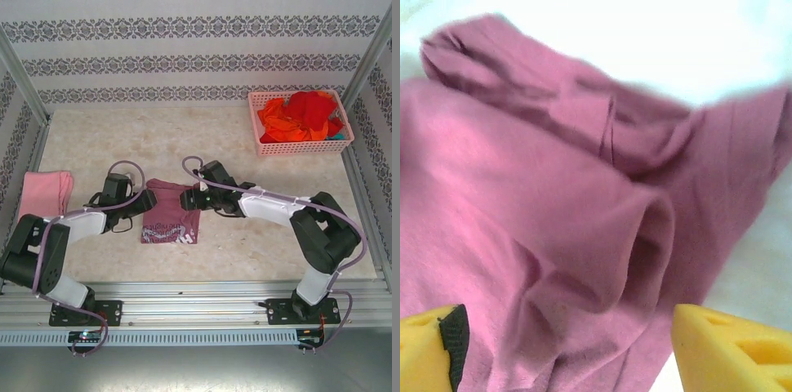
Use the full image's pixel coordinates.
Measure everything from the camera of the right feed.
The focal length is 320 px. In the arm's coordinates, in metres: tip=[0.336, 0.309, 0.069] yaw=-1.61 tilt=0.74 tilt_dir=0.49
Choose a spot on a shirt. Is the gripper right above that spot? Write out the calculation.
Shirt: pixel (510, 196)
Where the gripper would land: (586, 313)
Offset right in the image ~ -0.033 m
Offset up in the image ~ 0.042 m
Image right, in the arm's axes = (cos(yaw), sin(yaw)) = (cos(-1.61), sin(-1.61)) = (-0.039, -0.999)
Image up, in the arm's axes = (-sin(yaw), cos(yaw)) = (0.999, -0.039)
Move = offset right * image right + offset up * image up = -0.033 * (-0.039, -0.999) + 0.042 * (0.999, -0.039) = (0.043, 0.031) m
Goal = tip + move = (0.336, 0.309) + (0.043, 0.031) = (0.379, 0.340) m
Length of the move = sqrt(0.043**2 + 0.031**2) = 0.053 m
Lined up (within 0.02 m)? 0.053 >= 0.02, so no
